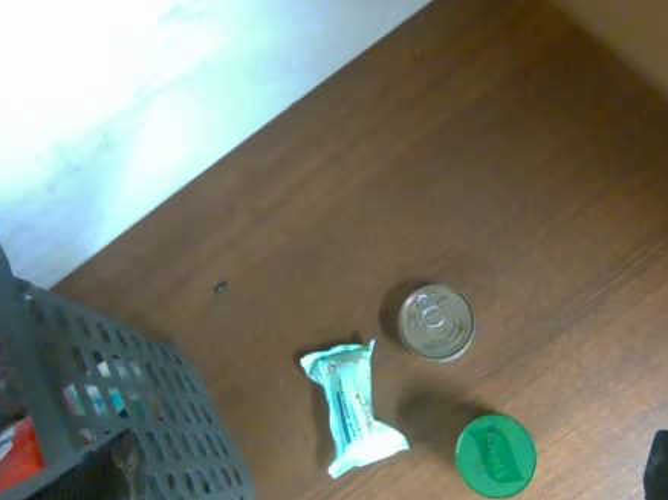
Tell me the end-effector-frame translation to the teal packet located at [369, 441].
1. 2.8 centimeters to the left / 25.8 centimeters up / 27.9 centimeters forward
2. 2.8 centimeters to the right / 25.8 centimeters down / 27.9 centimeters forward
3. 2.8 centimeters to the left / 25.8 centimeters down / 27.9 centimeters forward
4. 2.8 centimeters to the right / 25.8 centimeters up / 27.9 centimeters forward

3. 2.8 centimeters to the left / 25.8 centimeters down / 27.9 centimeters forward

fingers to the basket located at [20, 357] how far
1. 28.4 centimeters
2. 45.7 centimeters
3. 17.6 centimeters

1. 28.4 centimeters

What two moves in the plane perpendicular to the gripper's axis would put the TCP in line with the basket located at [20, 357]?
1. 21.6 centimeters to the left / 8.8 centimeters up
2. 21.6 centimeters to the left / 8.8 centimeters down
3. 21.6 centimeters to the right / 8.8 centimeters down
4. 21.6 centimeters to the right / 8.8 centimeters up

2. 21.6 centimeters to the left / 8.8 centimeters down

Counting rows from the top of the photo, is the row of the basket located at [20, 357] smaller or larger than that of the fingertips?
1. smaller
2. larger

1. smaller

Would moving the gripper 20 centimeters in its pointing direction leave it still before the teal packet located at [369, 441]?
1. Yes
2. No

1. Yes

